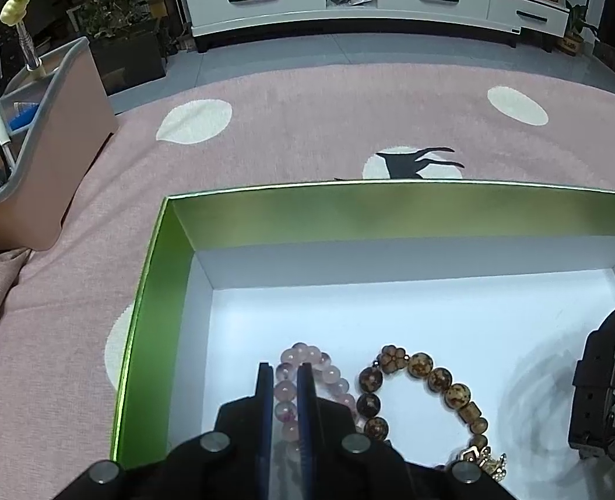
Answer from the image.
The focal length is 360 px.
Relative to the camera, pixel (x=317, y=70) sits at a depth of 33 centimeters.
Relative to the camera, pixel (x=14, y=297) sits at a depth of 19 centimeters.
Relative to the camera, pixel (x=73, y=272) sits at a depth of 21 centimeters.
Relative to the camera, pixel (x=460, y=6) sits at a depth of 135 centimeters.
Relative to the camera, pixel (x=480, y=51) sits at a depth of 145 centimeters.
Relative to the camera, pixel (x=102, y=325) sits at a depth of 18 centimeters.
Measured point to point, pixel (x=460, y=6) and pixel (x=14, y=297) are 197 centimeters apart.
